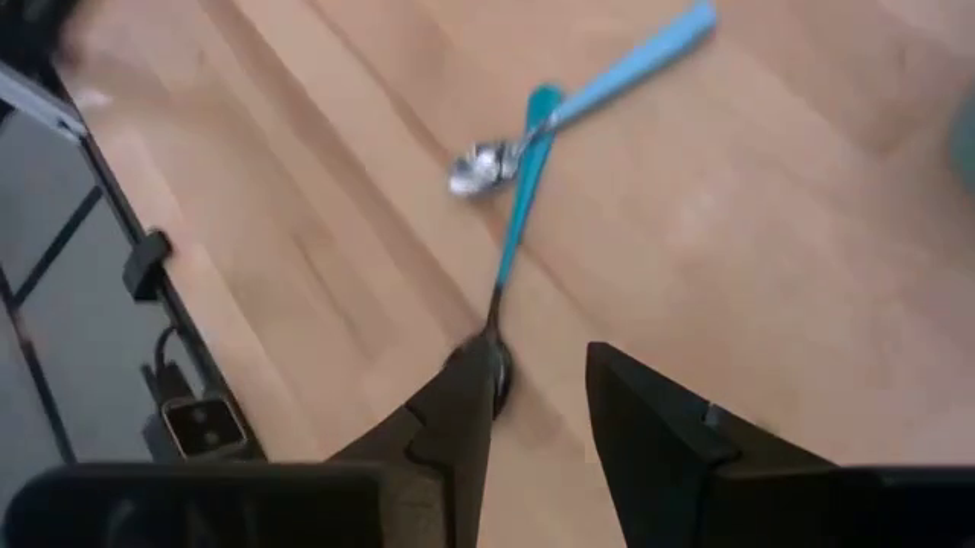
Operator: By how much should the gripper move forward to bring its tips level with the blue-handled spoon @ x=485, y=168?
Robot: 7.3 in
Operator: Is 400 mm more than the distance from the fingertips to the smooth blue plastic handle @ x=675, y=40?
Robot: yes
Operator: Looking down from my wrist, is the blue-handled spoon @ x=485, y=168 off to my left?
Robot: yes
